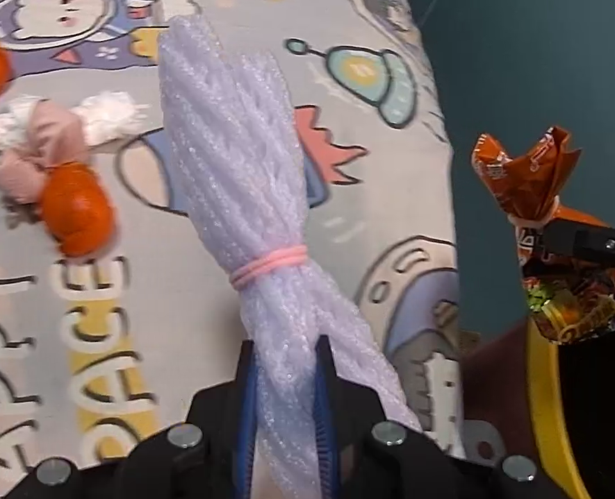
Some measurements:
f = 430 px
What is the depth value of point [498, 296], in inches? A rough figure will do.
31 in
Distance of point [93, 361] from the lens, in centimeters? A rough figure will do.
22 cm
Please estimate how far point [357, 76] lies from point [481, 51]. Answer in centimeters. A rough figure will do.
86 cm
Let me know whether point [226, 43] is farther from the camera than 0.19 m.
Yes
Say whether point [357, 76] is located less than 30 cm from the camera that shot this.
No
